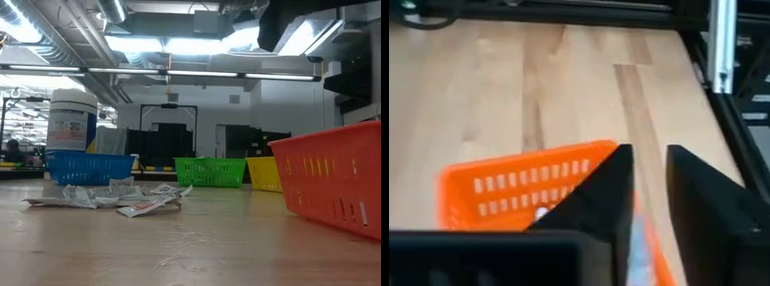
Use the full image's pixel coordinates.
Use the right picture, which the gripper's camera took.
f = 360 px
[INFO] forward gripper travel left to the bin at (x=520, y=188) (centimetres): 10.7
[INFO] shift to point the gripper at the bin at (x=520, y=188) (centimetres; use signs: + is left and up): +7.1, -8.0
